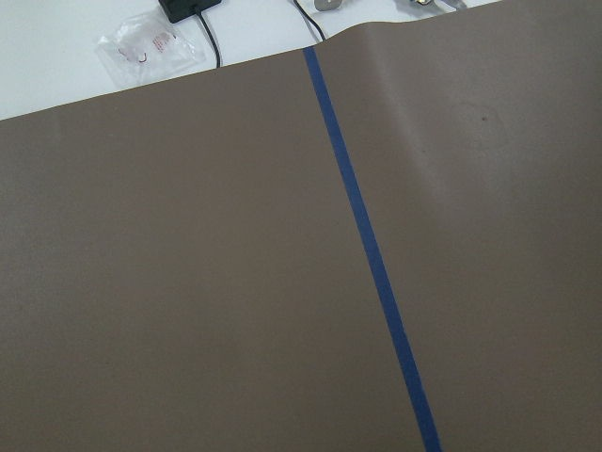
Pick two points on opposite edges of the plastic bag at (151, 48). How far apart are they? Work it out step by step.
True size ≈ 9.9 cm
Edge pixels: (108, 73), (177, 33)
Size in pixels = √((177 − 108)² + (73 − 33)²) = 80 px
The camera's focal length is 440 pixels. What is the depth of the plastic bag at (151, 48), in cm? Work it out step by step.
Distance from the camera = focal length × true size / size in pixels = 440 × 9.9 / 80 = 54.5 cm
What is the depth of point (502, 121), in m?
0.355
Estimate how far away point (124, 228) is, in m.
0.347
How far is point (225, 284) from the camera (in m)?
0.324
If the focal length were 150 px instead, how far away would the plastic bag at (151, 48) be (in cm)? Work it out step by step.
Distance from the camera = focal length × true size / size in pixels = 150 × 9.9 / 80 = 18.6 cm
